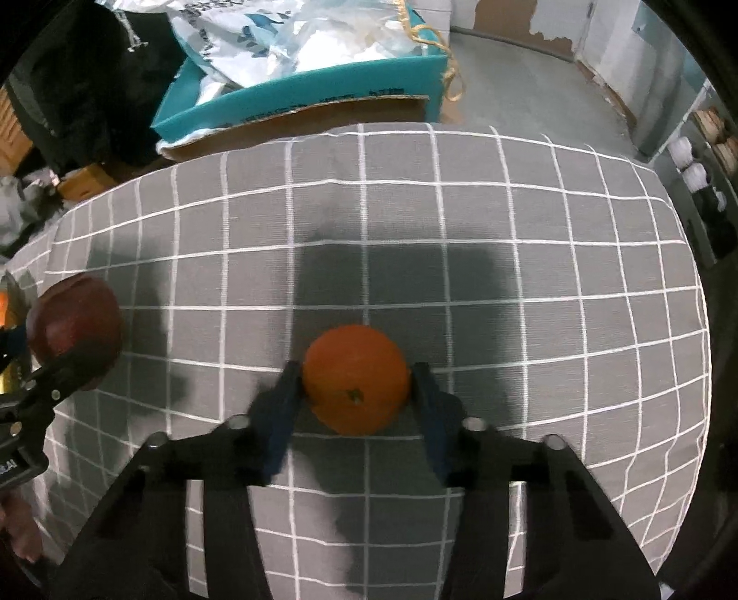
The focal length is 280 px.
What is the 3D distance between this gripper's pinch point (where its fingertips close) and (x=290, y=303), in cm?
5.1

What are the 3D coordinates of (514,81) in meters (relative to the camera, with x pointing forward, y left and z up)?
(0.691, -0.577, 0.791)

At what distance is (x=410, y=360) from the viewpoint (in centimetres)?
13.3

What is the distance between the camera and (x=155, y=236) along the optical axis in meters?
0.16

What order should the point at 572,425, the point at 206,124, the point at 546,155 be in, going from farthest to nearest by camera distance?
the point at 206,124, the point at 546,155, the point at 572,425

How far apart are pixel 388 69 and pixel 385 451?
320mm

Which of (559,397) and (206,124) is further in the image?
(206,124)

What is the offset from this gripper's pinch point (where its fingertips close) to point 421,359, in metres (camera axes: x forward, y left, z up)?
(0.003, -0.030, 0.007)

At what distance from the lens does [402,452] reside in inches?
4.77

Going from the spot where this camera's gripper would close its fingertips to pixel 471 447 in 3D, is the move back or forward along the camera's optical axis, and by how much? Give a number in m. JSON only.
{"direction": "back", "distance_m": 0.060}

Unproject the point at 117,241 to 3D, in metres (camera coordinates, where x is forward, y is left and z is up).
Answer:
(0.161, 0.187, 0.045)

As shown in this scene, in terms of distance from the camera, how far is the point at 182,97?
268 mm

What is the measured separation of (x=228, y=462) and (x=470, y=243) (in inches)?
5.53

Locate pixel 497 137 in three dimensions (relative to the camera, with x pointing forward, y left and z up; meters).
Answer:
(0.134, -0.084, 0.096)

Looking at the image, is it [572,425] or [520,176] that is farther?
[520,176]

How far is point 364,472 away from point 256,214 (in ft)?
0.48

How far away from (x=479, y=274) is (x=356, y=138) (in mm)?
99

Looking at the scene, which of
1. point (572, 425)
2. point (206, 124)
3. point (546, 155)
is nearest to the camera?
point (572, 425)

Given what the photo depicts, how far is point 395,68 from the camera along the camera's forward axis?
21.7 cm

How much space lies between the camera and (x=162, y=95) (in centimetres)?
33.5

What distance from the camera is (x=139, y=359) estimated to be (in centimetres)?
14.6

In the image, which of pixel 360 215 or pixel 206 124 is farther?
pixel 206 124

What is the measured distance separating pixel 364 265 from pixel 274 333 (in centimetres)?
5.7

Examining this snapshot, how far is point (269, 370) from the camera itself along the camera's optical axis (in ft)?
0.45

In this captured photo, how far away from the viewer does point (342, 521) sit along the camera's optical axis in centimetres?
11.4

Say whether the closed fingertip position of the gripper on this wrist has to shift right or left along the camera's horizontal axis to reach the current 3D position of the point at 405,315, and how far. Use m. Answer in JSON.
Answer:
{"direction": "right", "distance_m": 0.023}

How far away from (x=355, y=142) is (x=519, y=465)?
16.1 cm
